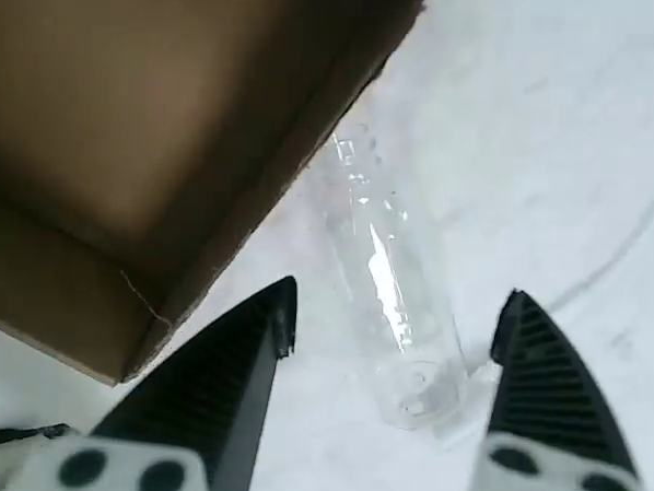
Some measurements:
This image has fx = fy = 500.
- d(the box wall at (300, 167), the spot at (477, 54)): 0.075 m
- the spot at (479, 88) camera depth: 0.165 m
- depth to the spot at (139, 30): 0.158 m
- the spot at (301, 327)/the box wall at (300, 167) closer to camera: the box wall at (300, 167)
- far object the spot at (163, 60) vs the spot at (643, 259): the spot at (643, 259)
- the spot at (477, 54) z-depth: 0.160 m
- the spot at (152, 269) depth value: 0.200 m
